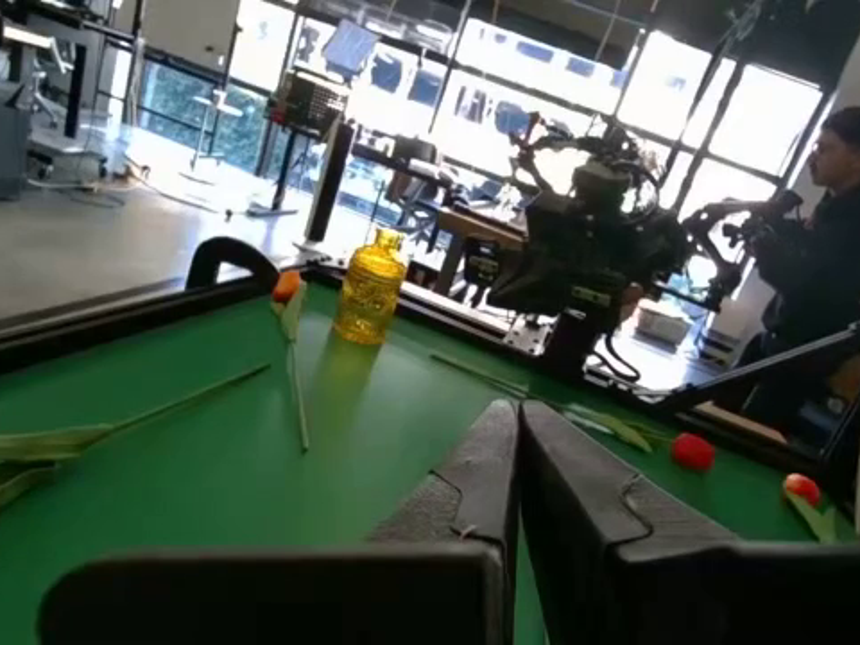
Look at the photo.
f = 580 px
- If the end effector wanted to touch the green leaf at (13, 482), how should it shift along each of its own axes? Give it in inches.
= left: 9.5; down: 4.7; forward: 6.0
